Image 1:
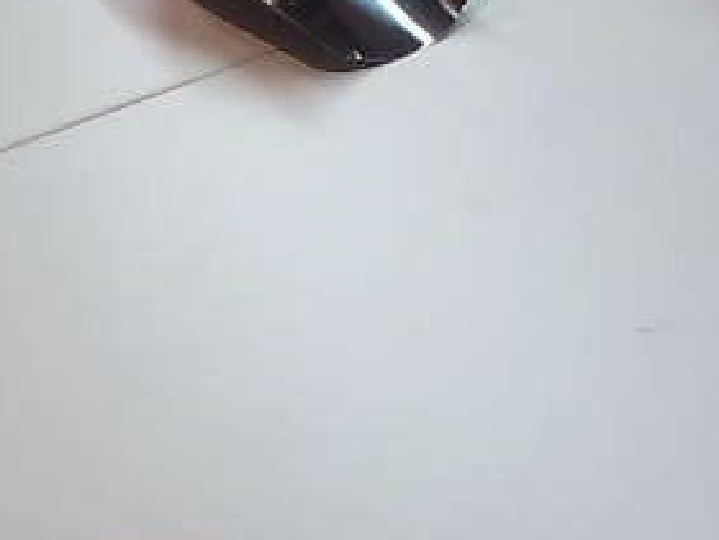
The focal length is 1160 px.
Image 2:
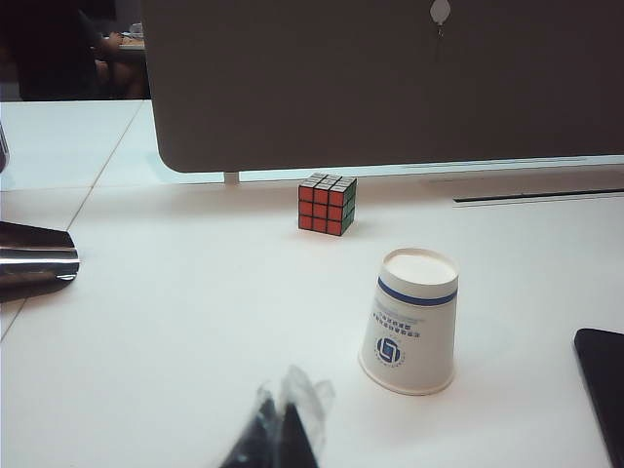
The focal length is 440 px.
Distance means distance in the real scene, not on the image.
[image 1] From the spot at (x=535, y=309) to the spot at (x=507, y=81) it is 4.7 inches.
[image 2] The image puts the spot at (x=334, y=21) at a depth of 24.0 inches.
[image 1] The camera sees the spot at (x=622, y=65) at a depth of 17.2 inches.
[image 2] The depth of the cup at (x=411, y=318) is 11.5 inches.
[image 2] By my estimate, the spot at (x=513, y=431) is 11.3 inches from the camera.
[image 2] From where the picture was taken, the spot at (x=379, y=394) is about 12.2 inches away.
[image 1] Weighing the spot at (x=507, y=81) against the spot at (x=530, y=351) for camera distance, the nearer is the spot at (x=530, y=351).
